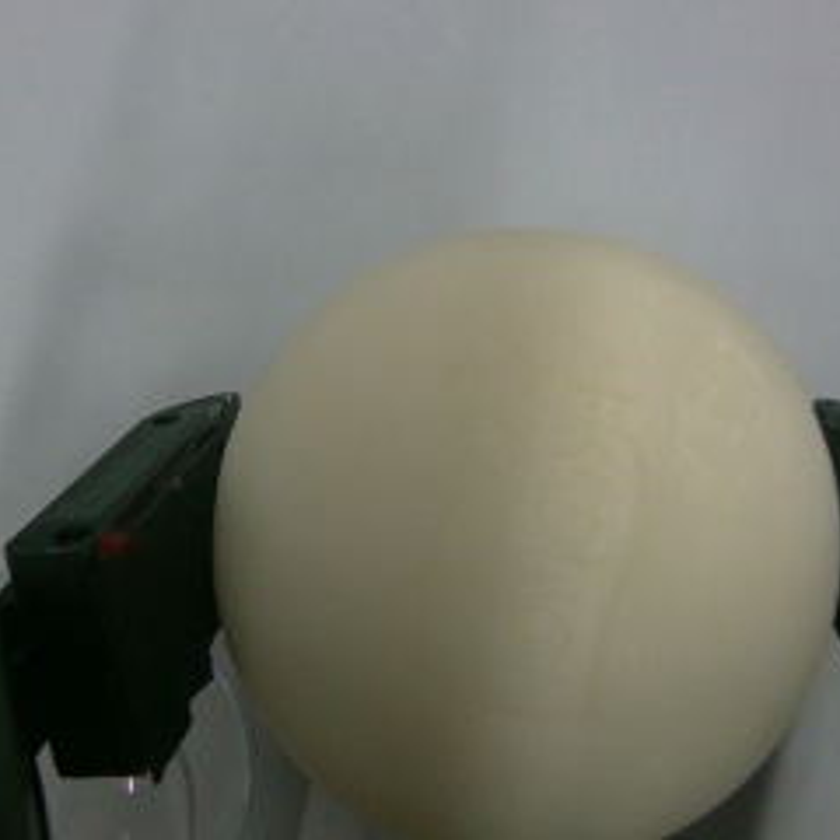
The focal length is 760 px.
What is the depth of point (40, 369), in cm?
12.0
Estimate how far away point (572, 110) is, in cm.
12.0
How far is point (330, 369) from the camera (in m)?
0.073
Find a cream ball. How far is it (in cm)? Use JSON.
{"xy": [526, 512], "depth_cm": 6.5}
